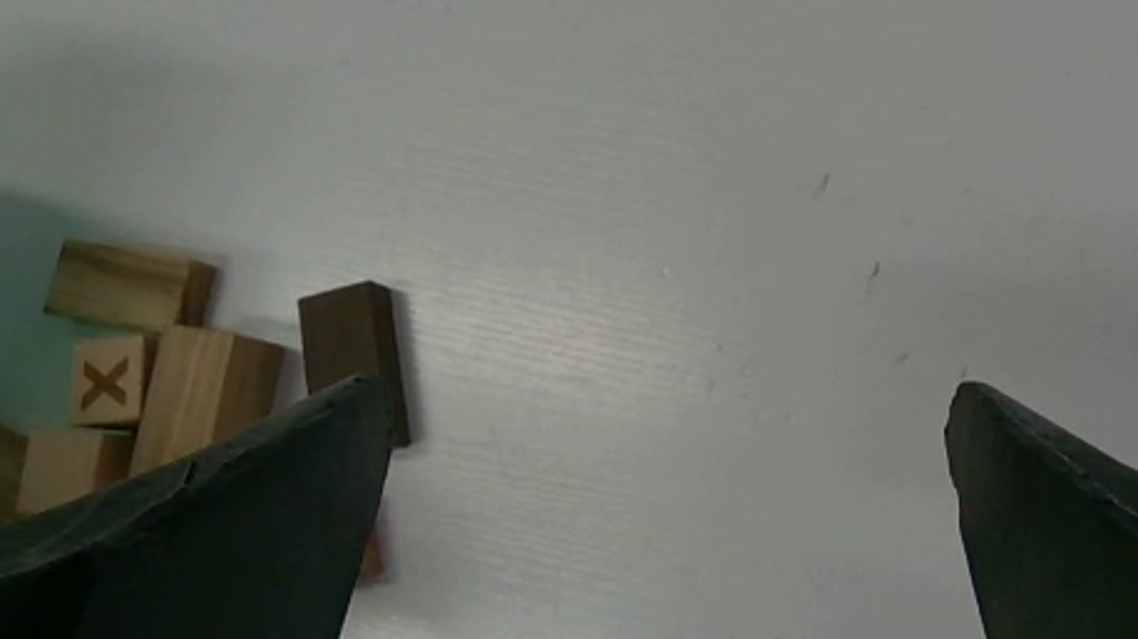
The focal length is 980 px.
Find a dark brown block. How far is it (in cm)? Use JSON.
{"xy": [346, 324], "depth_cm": 34.4}
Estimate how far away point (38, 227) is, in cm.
39.4
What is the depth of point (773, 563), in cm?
31.5
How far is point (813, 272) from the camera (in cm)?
33.3
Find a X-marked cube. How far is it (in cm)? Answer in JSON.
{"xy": [115, 361], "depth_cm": 34.0}
